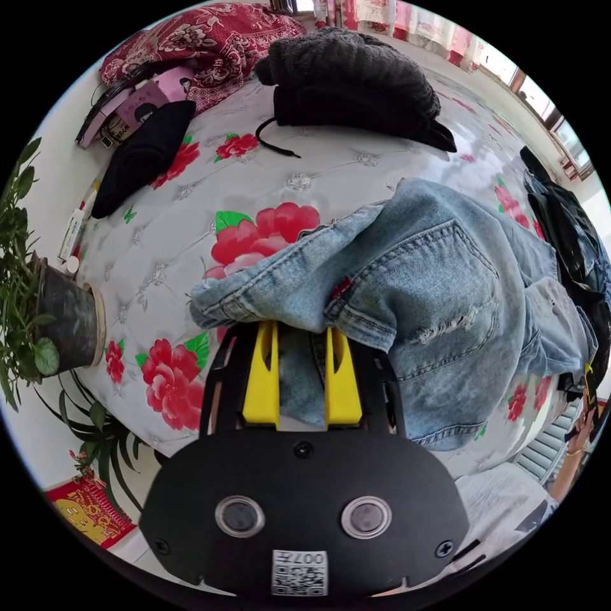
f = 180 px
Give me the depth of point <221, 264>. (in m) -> 0.185
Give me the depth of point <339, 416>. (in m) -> 0.061
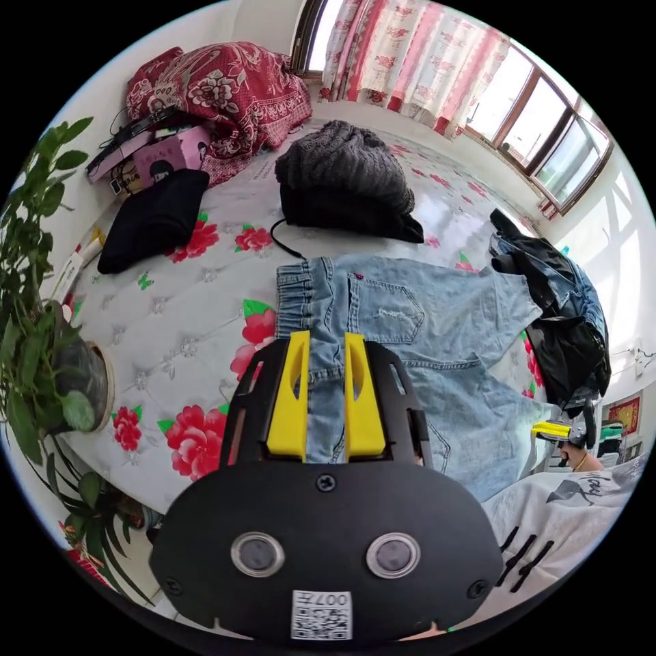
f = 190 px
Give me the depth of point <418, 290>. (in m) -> 0.361
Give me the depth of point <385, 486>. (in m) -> 0.044
